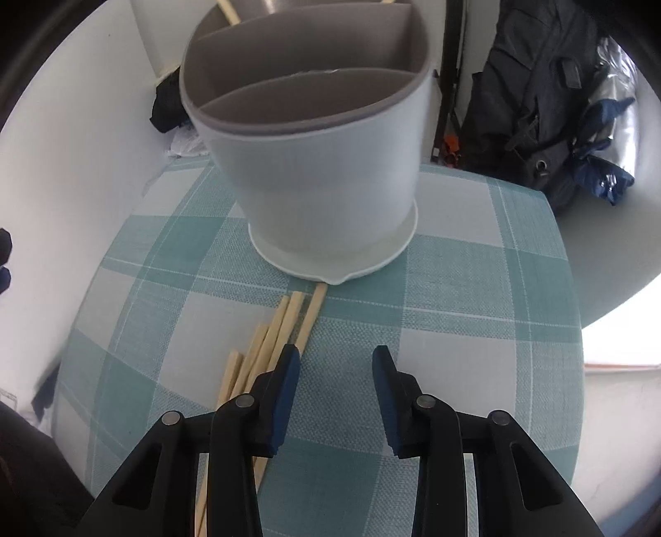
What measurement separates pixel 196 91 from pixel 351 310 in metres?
0.14

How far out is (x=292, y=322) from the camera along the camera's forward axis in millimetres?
141

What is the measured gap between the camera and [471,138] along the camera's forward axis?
0.27m

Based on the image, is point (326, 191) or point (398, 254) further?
point (398, 254)

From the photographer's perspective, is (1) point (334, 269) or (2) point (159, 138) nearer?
(1) point (334, 269)

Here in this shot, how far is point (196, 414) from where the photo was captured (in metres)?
0.12

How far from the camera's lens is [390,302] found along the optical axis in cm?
14.6

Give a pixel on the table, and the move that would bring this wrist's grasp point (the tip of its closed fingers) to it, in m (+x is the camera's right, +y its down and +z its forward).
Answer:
(475,298), offset (0.084, -0.029, 0.013)

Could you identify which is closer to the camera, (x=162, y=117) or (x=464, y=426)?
(x=464, y=426)

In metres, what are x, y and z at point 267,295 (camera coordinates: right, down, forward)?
(-0.044, 0.006, 0.155)

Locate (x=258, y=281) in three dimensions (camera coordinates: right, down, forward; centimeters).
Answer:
(-5.2, -0.3, 16.0)

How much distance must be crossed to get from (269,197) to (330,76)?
0.06 m

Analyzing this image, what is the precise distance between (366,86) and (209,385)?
0.544 ft

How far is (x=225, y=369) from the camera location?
133 millimetres

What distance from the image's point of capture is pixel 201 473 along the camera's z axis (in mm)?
101

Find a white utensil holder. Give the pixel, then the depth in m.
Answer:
[326,182], 0.087 m

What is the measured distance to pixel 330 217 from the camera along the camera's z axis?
0.10 m

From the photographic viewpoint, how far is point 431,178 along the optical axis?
196 mm

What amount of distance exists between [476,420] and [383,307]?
8.5 centimetres
